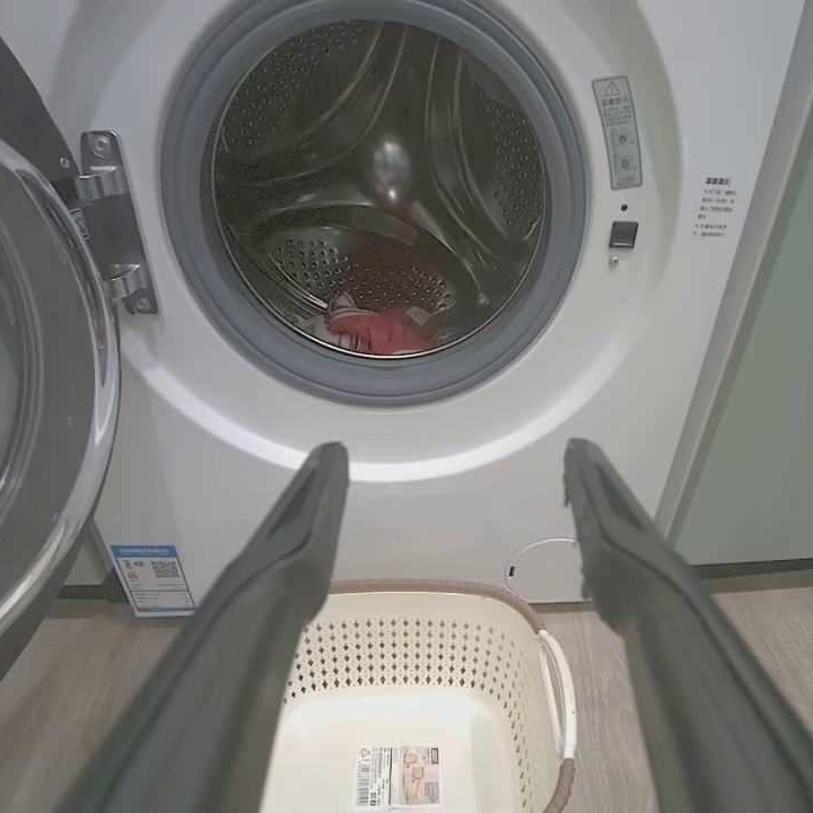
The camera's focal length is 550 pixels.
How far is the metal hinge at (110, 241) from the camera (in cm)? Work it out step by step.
True size ~ 13.6 cm
Opposite edges: (85, 132), (127, 311)
Apparent size = sqrt((127 - 85)**2 + (311 - 132)**2) = 184 px
Distance = focal length * true size / apparent size = 550 * 13.6 / 184 = 40.7 cm
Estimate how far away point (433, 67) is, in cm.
39.0
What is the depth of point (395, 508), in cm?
58.1
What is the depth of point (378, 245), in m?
0.465
